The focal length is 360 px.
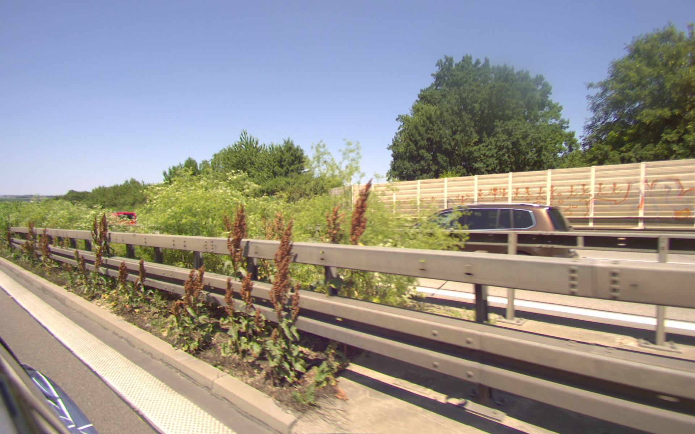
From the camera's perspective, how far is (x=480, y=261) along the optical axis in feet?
7.34

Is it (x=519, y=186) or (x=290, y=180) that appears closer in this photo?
(x=519, y=186)

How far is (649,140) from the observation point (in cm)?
2139

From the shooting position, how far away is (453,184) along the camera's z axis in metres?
23.4

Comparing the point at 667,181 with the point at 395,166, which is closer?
the point at 667,181

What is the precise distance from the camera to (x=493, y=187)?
71.3 feet

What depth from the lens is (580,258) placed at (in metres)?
1.97

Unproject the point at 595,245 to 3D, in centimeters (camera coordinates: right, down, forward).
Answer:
(270, 30, 385)

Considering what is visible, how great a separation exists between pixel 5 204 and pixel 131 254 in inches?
521

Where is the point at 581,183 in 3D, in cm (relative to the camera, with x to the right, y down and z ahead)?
(1255, -163, 1890)

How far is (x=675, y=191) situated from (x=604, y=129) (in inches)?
408

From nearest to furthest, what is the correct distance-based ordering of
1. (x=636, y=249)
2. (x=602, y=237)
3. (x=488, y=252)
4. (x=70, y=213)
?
1. (x=488, y=252)
2. (x=636, y=249)
3. (x=602, y=237)
4. (x=70, y=213)

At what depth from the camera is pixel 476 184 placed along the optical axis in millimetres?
22427

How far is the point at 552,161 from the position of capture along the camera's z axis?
123 feet

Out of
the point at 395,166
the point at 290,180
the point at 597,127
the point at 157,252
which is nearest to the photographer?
the point at 157,252

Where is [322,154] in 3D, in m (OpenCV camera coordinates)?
(-0.24, -0.73, 4.43)

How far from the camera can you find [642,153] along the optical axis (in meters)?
20.8

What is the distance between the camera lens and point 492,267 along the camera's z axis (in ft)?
7.23

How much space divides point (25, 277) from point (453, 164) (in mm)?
35382

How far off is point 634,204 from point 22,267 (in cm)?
2435

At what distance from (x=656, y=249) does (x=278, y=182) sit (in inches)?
1728

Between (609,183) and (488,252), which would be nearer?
(488,252)

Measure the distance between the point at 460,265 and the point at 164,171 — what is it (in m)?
78.3
